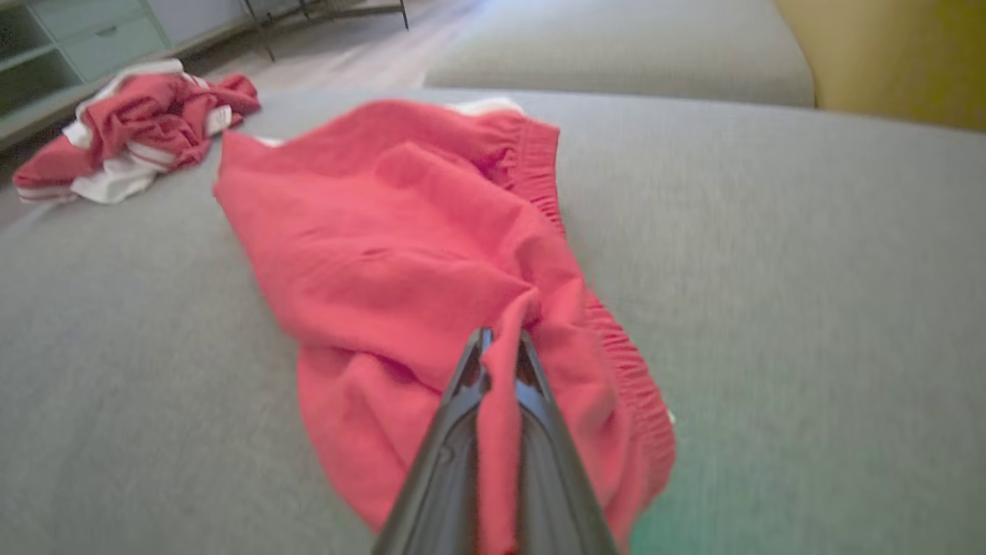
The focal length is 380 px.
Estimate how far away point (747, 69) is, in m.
0.464
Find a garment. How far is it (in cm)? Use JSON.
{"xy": [395, 216], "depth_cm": 17.8}
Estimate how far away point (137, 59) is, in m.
1.608
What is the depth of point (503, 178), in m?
0.189
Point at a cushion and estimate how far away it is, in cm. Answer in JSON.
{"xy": [689, 48], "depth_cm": 48.4}
